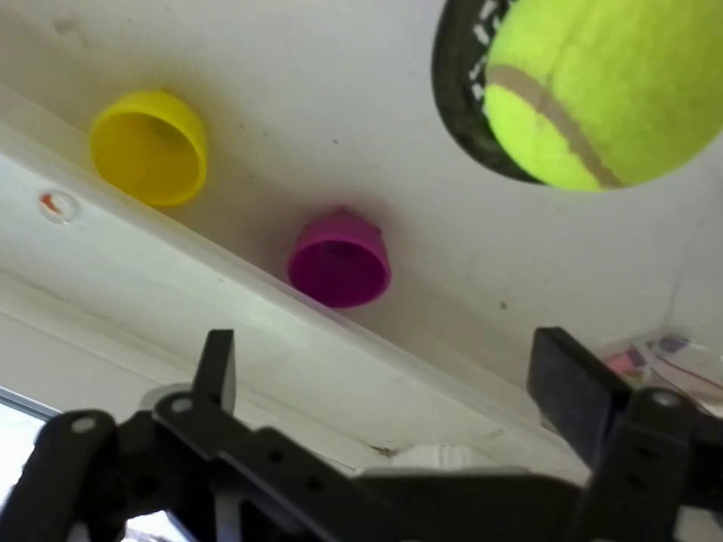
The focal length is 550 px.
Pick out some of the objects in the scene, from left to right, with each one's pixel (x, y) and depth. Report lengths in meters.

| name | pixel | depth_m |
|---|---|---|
| yellow plastic cup | [150, 145] | 0.298 |
| magenta plastic cup | [339, 260] | 0.345 |

